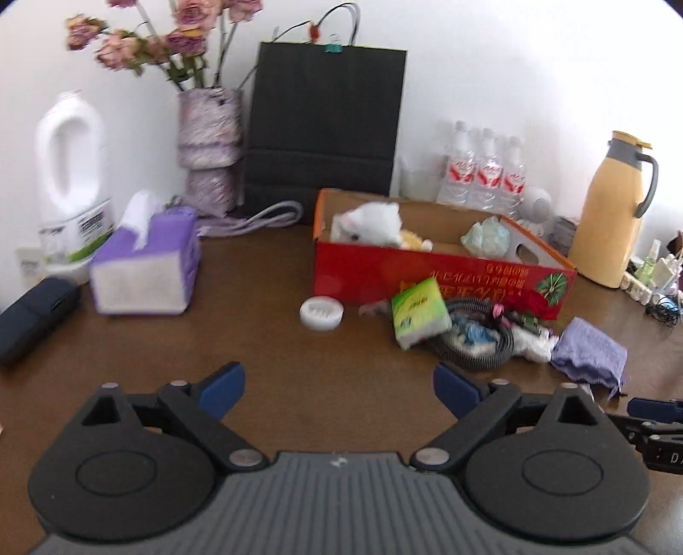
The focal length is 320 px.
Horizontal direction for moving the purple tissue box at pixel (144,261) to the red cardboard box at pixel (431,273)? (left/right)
right

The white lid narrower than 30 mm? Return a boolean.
false

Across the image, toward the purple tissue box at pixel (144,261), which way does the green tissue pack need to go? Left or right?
left

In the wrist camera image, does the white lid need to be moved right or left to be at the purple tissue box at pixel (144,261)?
left

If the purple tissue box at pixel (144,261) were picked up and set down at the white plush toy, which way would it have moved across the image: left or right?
right

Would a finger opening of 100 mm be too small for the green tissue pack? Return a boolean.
false

